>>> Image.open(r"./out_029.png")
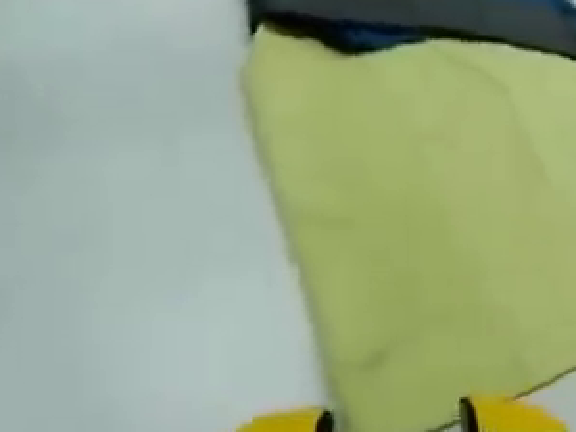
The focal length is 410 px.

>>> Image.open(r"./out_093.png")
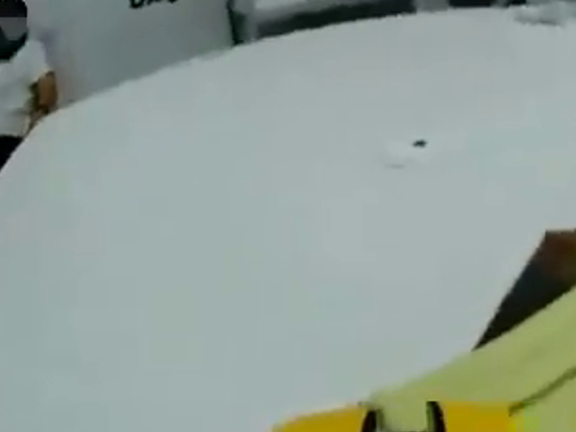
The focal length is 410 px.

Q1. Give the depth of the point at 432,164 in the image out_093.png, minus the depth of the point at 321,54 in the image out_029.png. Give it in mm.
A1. 39 millimeters

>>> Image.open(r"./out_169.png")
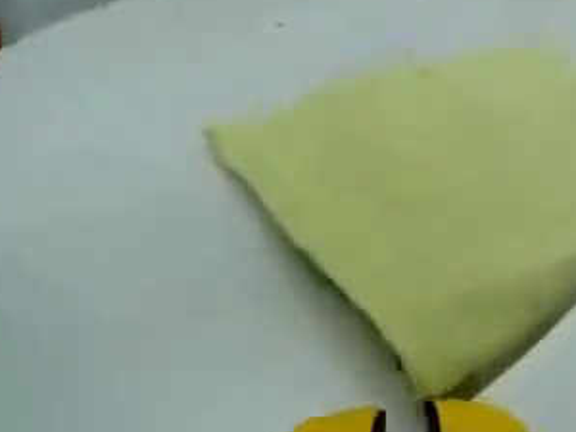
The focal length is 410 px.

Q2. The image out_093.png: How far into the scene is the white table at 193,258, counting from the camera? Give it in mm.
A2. roughly 243 millimeters

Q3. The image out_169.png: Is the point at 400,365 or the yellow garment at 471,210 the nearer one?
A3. the point at 400,365

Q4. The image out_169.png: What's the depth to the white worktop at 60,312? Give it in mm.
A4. roughly 175 millimeters

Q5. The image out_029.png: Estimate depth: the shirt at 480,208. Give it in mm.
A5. roughly 169 millimeters

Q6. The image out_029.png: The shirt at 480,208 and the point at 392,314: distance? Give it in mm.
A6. roughly 68 millimeters

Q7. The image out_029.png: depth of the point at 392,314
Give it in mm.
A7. roughly 143 millimeters

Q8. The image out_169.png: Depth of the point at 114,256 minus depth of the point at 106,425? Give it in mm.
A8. roughly 65 millimeters

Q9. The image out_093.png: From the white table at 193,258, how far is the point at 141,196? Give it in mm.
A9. roughly 111 millimeters

